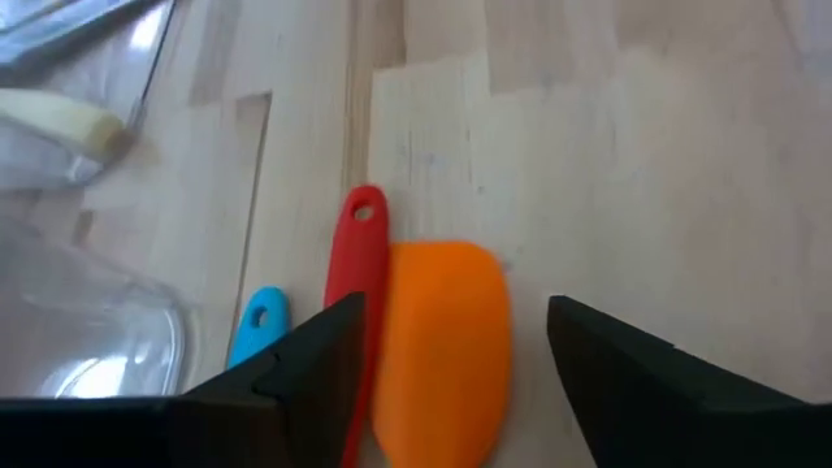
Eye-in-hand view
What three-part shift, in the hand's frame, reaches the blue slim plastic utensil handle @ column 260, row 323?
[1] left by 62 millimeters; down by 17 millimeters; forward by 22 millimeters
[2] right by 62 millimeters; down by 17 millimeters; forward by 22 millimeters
[1] left by 62 millimeters; down by 17 millimeters; forward by 22 millimeters
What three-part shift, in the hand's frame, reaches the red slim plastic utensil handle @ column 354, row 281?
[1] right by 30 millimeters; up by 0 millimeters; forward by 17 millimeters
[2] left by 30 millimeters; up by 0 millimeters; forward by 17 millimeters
[2] left by 30 millimeters; up by 0 millimeters; forward by 17 millimeters
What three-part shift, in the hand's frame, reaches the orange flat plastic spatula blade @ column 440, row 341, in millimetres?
Left by 5 millimeters; down by 10 millimeters; forward by 2 millimeters.
